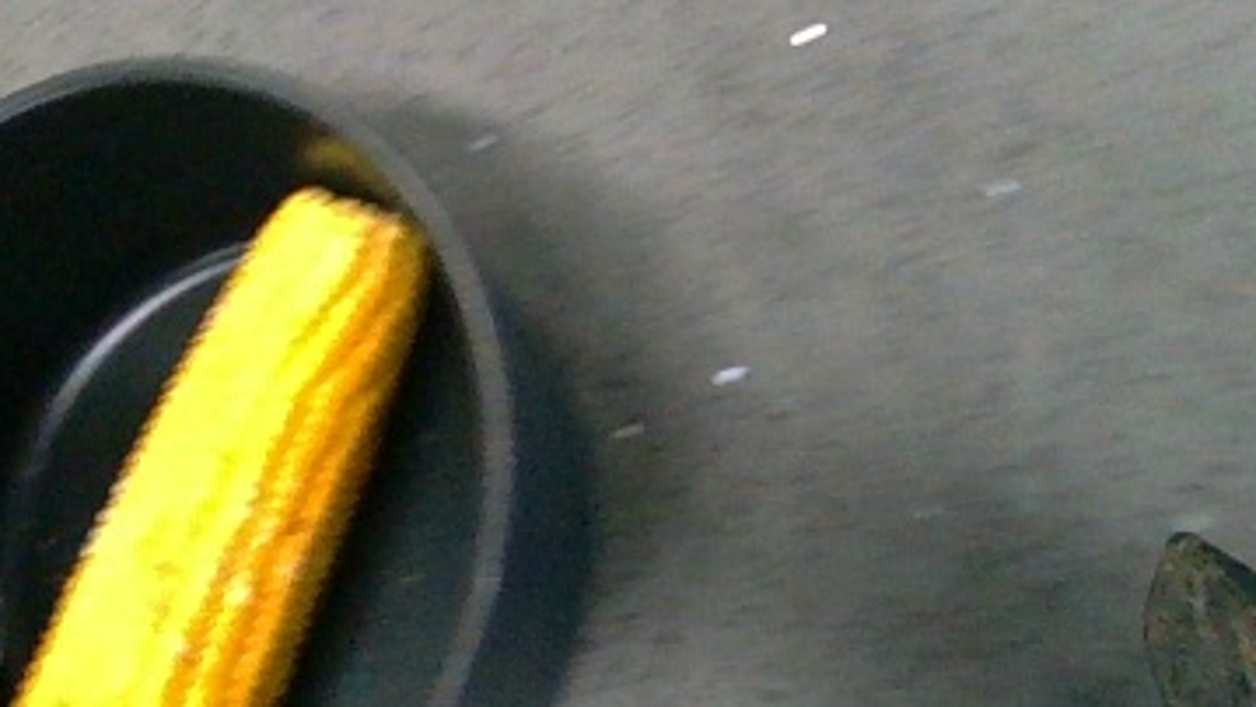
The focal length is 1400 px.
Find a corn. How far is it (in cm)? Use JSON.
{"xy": [173, 642], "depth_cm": 28.6}
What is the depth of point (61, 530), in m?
0.355
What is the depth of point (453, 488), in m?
0.327
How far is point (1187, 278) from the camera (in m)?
0.281
